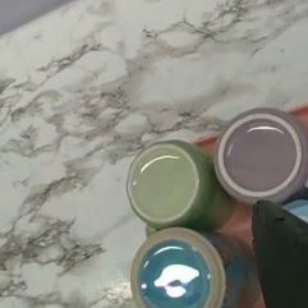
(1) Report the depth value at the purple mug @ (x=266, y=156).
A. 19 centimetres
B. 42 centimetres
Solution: B.
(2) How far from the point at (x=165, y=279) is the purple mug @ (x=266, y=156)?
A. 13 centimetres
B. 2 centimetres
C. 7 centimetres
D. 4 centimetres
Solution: A.
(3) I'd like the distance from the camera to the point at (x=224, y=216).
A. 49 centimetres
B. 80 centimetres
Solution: A.
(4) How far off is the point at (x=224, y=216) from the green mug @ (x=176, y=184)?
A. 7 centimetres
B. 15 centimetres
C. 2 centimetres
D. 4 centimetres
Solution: A.
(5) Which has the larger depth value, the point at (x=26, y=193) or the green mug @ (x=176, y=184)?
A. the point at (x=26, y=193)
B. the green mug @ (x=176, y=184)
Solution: A.
